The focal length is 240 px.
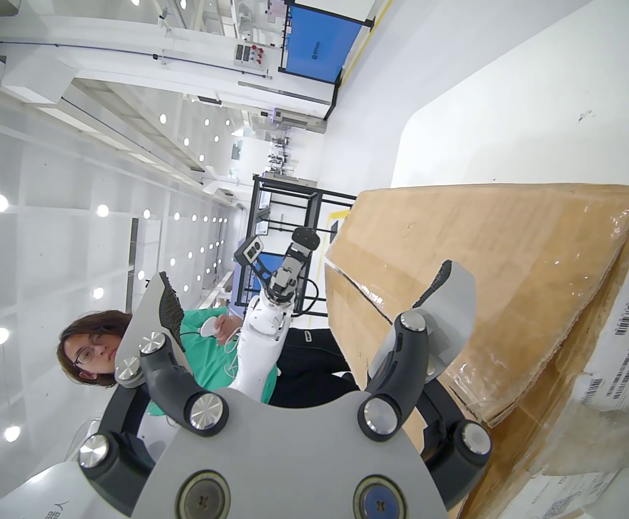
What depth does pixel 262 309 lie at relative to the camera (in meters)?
0.546

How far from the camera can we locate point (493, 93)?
32.0cm

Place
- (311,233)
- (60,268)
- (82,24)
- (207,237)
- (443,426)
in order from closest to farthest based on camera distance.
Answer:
1. (443,426)
2. (311,233)
3. (82,24)
4. (60,268)
5. (207,237)

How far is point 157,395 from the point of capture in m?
0.066

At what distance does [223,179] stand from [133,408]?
619.0 cm

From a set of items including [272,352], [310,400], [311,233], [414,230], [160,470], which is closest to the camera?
[160,470]

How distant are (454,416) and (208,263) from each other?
22.249ft

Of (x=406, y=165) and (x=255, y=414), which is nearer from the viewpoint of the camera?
(x=255, y=414)

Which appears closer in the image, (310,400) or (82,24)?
(310,400)

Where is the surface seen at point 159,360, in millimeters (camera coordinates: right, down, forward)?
(-44, 34, 74)

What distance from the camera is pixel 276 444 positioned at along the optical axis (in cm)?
5.3

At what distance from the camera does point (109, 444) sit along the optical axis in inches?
2.39

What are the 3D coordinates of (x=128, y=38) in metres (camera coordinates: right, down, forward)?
(-2.256, -2.811, 2.877)

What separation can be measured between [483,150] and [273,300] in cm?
45.4

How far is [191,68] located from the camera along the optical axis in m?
3.281

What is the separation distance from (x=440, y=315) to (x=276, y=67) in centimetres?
466.3

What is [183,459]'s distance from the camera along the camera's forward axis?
0.051 m

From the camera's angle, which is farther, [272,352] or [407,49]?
[407,49]

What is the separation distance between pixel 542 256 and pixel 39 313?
205.06 inches

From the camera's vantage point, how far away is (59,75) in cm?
270.8

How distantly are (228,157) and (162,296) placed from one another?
628.0cm

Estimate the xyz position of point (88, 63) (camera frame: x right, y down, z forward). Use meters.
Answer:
(-2.756, -2.474, 2.842)

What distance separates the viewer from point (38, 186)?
3.161m
